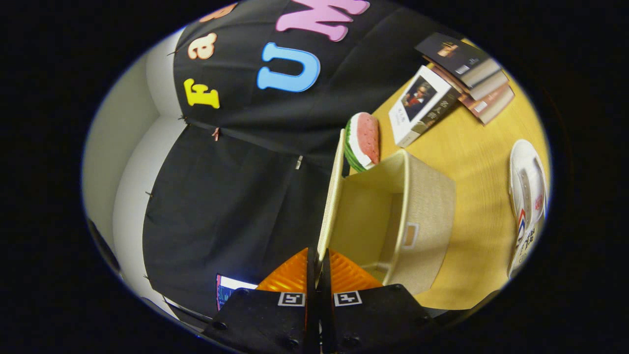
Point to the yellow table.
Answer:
(471, 162)

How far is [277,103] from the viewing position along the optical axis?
0.795 meters

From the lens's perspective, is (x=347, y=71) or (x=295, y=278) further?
(x=347, y=71)

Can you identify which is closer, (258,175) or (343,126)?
(343,126)

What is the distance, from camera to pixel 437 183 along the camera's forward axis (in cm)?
21.0

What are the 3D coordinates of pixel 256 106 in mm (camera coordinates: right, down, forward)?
(-379, -534, 825)

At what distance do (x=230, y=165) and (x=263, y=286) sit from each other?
3.856 ft

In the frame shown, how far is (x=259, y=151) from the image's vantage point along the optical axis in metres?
1.132

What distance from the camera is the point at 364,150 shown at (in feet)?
1.706

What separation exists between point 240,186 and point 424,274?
1.115m

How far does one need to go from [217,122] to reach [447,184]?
140.0 cm

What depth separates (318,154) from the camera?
1.165 metres

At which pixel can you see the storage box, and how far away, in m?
[426,216], 0.187 m

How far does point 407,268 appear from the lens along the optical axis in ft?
0.529

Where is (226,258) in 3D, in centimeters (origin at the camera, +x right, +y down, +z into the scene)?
(-59.8, 55.9, 81.0)

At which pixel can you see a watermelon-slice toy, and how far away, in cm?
(363, 141), 52.7 cm

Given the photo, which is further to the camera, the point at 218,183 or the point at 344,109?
the point at 218,183

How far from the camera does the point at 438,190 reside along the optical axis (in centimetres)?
20.9

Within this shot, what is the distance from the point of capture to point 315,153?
1.171 metres

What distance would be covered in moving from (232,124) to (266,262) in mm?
1136
